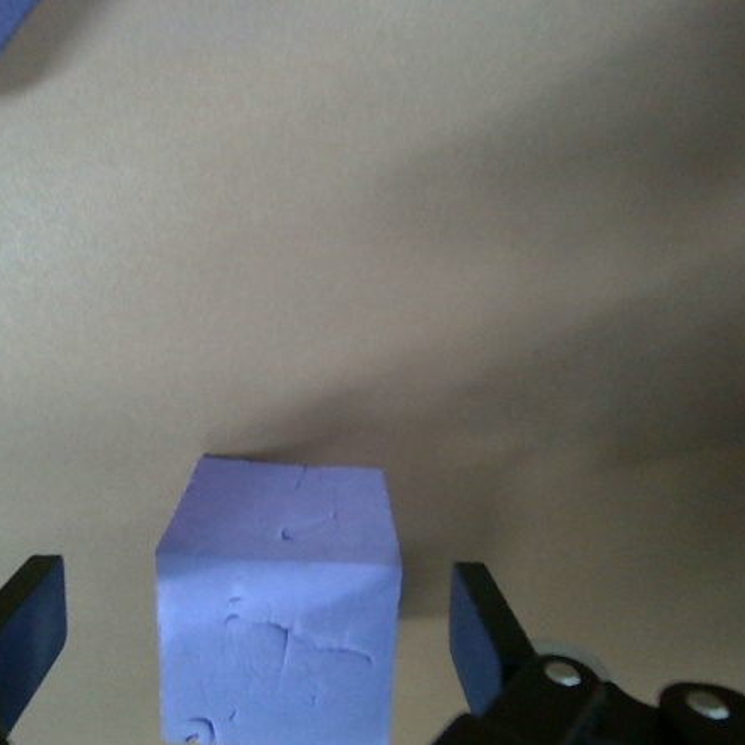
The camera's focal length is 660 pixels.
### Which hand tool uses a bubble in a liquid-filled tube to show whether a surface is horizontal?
A spirit level

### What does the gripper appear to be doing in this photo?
It seems to be lining up its open fingers around an object to grasp it.

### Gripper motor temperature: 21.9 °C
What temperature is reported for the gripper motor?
21.9 °C

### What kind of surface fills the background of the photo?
It is a plain, smooth-looking tan or beige surface with soft shadows across it.

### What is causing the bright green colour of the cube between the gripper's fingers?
The cube isn't green; it is a bluish-purple colour.

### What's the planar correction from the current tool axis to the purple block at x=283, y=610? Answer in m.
Approximately 0.006 m to the right and 0.004 m down.

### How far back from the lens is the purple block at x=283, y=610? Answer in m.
0.165 m from the camera.

